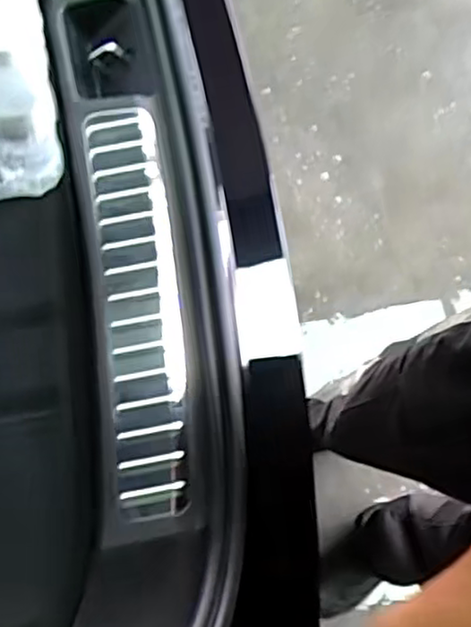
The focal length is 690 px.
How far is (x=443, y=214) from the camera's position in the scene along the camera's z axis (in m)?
1.598

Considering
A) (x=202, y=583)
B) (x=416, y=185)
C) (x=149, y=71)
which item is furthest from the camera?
(x=416, y=185)

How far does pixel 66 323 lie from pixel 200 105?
392 mm

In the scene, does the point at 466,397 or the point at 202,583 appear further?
the point at 466,397

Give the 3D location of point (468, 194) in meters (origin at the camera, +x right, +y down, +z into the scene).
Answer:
(0.512, -0.260, 1.606)

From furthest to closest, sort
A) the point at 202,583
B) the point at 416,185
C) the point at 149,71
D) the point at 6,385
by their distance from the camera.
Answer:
the point at 416,185
the point at 149,71
the point at 6,385
the point at 202,583

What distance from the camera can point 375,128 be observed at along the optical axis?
1.669 metres

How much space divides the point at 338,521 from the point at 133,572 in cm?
89.8

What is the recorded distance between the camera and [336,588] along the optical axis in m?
1.222

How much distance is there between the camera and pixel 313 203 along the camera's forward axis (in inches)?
61.92

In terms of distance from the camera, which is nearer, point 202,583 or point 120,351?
point 202,583

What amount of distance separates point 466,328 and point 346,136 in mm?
1082

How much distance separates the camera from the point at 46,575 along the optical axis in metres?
0.569

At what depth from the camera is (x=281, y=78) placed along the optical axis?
66.79 inches

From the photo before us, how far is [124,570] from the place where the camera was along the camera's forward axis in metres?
0.533

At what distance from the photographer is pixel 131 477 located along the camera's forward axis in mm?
568

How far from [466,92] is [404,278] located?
477 millimetres

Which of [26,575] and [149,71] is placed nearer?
[26,575]

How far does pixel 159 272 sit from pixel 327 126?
3.733 ft

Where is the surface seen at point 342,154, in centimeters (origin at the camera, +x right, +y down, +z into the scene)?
(23.9, -35.9, 162.4)

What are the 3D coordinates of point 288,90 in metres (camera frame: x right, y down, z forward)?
(0.121, -0.525, 1.688)

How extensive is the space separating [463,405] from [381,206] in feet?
3.330

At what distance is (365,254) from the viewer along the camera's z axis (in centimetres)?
157.5
